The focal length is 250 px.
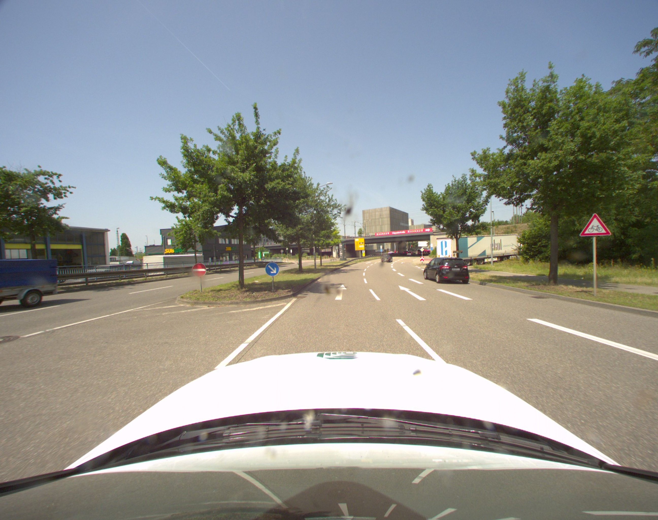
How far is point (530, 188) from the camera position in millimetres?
10506

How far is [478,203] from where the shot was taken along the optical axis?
18.9 m

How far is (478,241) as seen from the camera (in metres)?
33.5

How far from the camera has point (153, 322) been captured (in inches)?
246

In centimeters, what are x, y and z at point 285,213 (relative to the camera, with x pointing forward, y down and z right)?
(1076, -193, -209)

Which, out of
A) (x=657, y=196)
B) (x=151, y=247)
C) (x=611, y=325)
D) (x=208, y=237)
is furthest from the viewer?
(x=151, y=247)

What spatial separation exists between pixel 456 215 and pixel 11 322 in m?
22.6

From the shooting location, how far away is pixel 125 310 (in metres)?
7.93

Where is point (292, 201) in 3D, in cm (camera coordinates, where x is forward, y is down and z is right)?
(1085, -248, -181)

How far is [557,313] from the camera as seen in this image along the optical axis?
6.68m

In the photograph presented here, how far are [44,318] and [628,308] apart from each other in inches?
639

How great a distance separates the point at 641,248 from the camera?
14385 millimetres

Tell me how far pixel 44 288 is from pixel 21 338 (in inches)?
229

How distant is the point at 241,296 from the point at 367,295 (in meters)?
5.00

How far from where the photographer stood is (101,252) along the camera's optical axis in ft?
97.0

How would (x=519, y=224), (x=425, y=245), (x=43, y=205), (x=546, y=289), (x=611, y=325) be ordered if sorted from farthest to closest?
1. (x=519, y=224)
2. (x=425, y=245)
3. (x=43, y=205)
4. (x=546, y=289)
5. (x=611, y=325)

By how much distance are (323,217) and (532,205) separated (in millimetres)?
15458

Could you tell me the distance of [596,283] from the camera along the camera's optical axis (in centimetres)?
1115

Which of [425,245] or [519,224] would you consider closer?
[425,245]

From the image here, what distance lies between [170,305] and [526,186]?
601 inches

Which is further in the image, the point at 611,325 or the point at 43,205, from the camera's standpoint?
the point at 43,205

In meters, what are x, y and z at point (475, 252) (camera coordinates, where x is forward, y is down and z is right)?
(33.19, -0.87, 19.07)

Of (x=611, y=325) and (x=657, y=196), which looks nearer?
(x=611, y=325)
